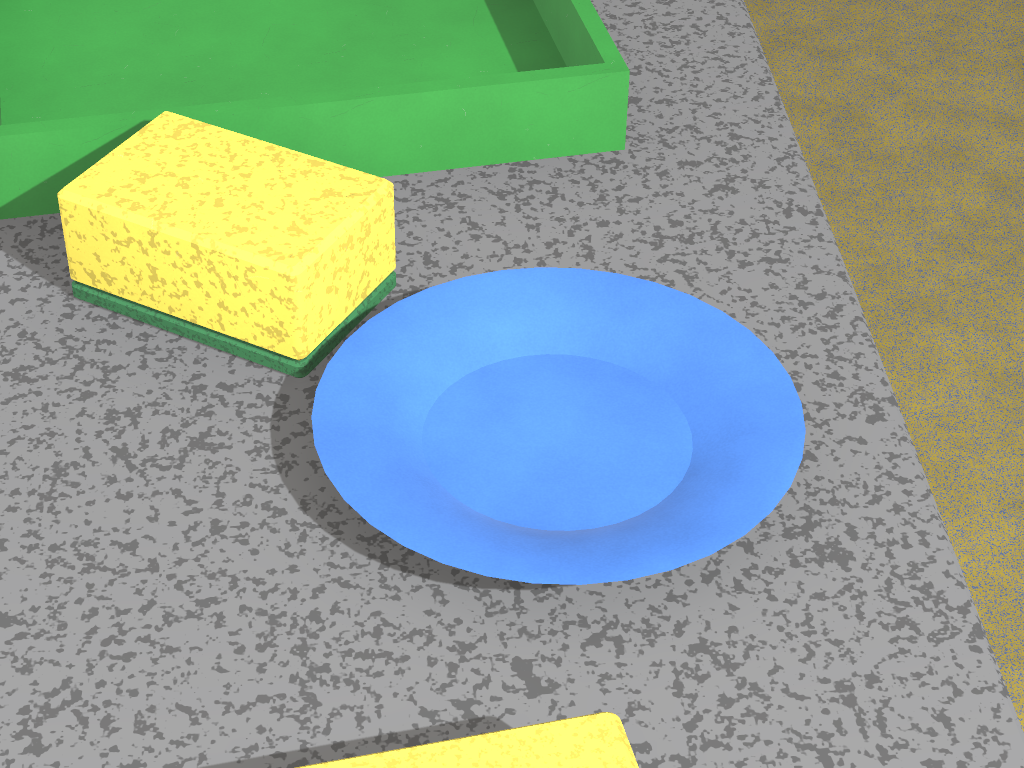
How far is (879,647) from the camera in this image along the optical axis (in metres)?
0.49

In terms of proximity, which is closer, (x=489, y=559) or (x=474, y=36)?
(x=489, y=559)

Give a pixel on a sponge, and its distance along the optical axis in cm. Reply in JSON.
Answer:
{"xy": [231, 241], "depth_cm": 55.8}

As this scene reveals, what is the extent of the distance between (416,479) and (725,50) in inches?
11.09

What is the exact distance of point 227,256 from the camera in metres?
0.56

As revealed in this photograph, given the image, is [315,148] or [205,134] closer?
[205,134]

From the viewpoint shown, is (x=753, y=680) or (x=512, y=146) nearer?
(x=753, y=680)

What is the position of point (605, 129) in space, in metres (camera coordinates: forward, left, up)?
(0.670, -0.033, 0.090)

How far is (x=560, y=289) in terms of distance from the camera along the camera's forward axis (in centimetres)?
58.9

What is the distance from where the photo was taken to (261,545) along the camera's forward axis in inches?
20.35

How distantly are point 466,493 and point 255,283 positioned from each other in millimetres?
91

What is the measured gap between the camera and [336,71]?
71.1 centimetres

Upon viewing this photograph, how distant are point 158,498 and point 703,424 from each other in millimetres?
157

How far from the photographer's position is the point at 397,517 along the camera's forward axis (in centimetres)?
50.7

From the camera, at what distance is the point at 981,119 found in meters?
2.32

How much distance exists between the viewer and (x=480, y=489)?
0.53 meters

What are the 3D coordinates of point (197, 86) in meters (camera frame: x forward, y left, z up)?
(0.701, 0.116, 0.110)

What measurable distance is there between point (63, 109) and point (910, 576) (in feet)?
1.17
